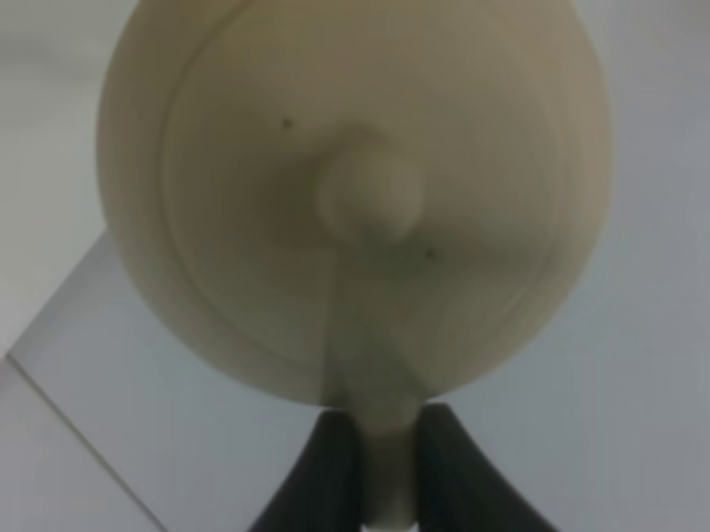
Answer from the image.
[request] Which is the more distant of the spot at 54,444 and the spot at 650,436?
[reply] the spot at 54,444
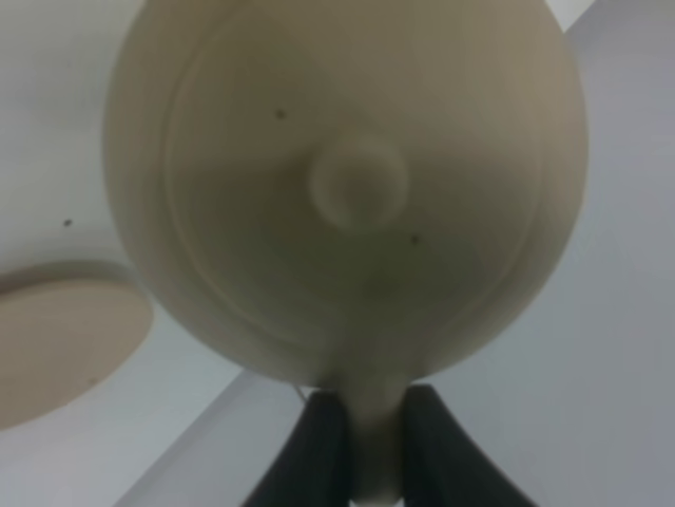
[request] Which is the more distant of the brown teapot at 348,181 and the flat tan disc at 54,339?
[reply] the flat tan disc
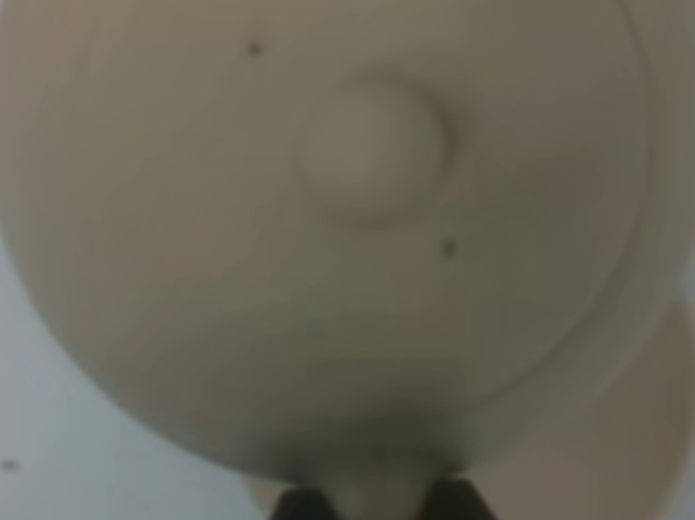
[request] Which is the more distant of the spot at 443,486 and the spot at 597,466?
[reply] the spot at 597,466
